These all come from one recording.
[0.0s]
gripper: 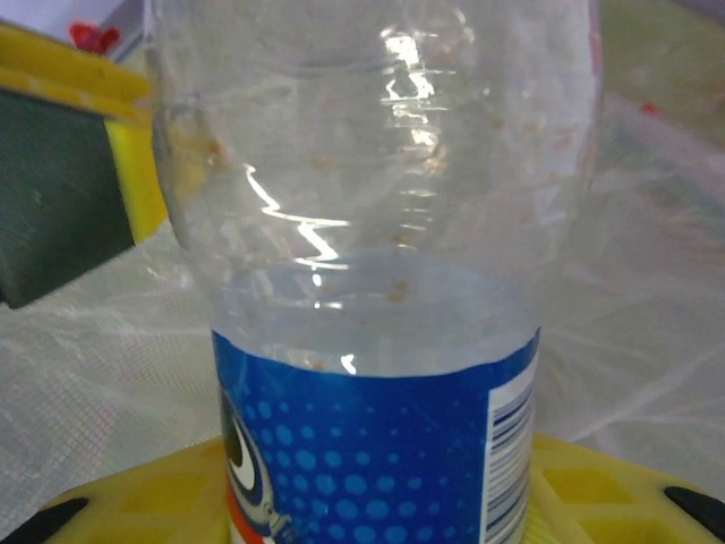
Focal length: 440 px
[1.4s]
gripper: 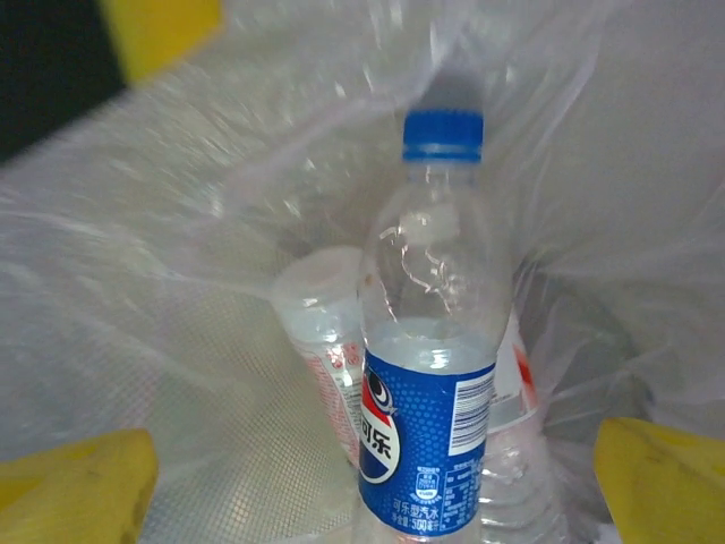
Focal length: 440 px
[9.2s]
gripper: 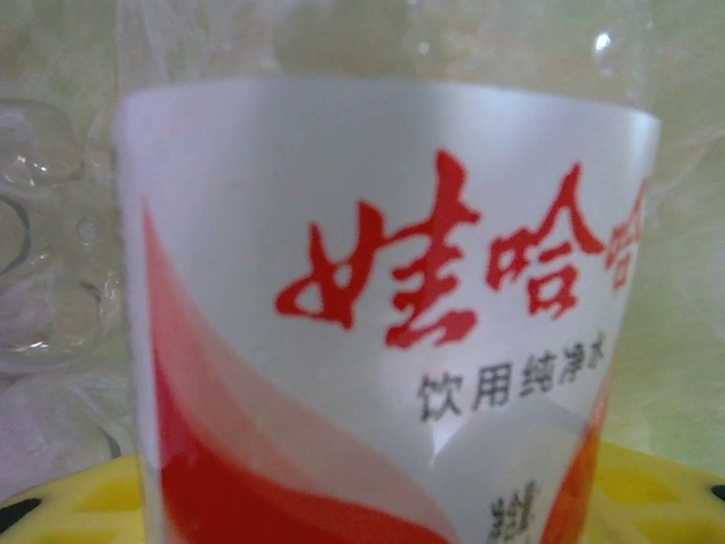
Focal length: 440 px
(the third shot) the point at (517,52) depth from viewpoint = 3 inches
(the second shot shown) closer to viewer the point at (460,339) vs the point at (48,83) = The point at (48,83)
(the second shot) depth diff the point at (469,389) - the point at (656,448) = 4 inches
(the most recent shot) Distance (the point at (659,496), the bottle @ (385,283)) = 2 inches
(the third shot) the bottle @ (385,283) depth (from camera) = 2 inches
